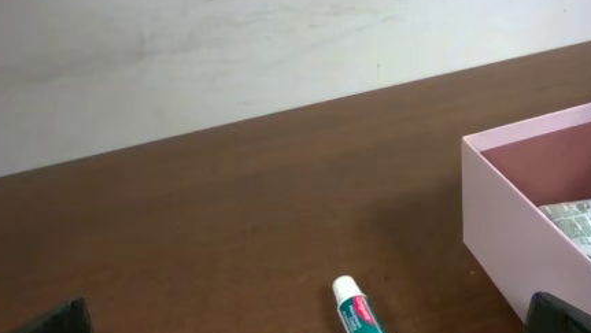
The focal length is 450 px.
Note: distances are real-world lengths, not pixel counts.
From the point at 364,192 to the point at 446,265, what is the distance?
0.390ft

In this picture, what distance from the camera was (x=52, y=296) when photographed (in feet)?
1.276

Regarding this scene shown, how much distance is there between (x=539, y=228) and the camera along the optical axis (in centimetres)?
22.1

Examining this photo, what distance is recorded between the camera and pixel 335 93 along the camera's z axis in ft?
2.017

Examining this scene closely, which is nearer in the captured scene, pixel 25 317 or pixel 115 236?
pixel 25 317

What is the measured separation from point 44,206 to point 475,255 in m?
0.479

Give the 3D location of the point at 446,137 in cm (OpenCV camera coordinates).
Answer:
(16.2, -3.1, 47.2)

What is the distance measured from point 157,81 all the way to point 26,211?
0.718 ft

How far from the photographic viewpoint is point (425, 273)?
0.320 meters

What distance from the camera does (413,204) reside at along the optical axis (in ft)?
1.277

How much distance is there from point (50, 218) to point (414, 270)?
406 mm

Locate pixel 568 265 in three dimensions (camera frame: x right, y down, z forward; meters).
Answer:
(0.128, 0.046, 0.203)

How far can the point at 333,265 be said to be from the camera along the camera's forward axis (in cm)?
34.8

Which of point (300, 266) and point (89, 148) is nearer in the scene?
point (300, 266)

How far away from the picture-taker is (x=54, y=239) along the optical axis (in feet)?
1.537

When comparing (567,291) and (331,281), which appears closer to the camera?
(567,291)

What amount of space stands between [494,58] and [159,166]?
471 mm

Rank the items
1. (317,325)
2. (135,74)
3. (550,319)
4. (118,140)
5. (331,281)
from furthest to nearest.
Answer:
(118,140), (135,74), (331,281), (317,325), (550,319)

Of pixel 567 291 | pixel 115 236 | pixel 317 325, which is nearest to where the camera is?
pixel 567 291

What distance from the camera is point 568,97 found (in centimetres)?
48.9

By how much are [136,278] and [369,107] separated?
0.345 meters

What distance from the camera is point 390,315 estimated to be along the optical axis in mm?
296

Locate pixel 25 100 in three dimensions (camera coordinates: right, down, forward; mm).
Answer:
(-348, -85, 583)
